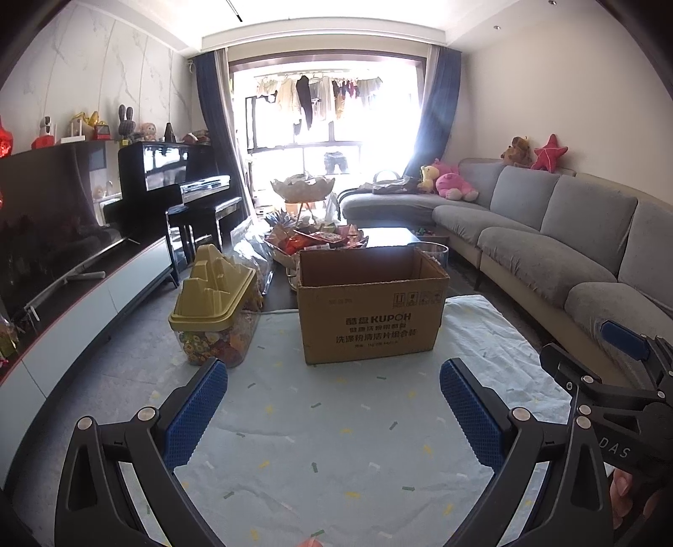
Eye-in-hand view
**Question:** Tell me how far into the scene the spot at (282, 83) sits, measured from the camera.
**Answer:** Estimated at 2.60 m.

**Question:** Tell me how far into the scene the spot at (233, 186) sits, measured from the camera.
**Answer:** Estimated at 2.48 m.

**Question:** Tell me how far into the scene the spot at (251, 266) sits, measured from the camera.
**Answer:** Estimated at 0.63 m.

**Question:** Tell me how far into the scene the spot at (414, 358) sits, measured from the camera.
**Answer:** Estimated at 0.43 m.

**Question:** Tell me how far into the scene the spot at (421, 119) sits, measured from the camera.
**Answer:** Estimated at 2.30 m.

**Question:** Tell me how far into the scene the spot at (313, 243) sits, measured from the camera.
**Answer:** Estimated at 0.67 m.

